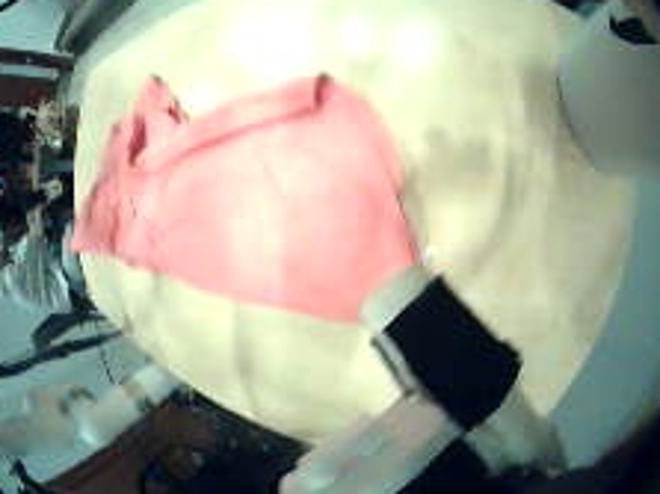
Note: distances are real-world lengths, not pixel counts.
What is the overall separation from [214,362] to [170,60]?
53.3cm

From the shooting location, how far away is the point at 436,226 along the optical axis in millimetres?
211

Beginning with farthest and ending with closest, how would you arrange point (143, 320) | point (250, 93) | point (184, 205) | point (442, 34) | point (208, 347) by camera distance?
point (143, 320), point (208, 347), point (184, 205), point (250, 93), point (442, 34)

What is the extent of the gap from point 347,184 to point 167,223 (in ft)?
0.843

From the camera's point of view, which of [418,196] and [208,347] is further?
[208,347]

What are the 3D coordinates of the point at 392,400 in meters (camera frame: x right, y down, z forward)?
(0.090, 0.215, 0.279)

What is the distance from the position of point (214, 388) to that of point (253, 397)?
0.326ft

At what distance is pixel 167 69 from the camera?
23.0cm

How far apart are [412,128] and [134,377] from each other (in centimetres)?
72.2

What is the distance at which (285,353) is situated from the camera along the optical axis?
299 millimetres

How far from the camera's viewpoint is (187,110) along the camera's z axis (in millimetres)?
241

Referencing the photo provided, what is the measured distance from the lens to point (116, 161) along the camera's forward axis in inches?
10.56

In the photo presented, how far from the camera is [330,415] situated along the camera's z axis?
0.315m

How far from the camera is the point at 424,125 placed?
188 mm

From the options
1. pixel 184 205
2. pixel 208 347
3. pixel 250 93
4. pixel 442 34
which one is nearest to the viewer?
pixel 442 34

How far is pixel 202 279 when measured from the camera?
27.5 cm

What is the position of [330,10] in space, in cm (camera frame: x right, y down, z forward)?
(0.9, -26.6, 16.7)

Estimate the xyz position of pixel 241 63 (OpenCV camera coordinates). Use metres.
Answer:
(-0.108, -0.228, 0.207)

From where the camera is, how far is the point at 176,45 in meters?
0.215

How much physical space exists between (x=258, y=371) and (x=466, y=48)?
501 mm

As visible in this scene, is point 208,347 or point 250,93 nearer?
point 250,93

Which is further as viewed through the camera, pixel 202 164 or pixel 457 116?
pixel 202 164

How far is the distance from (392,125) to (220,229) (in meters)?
0.227
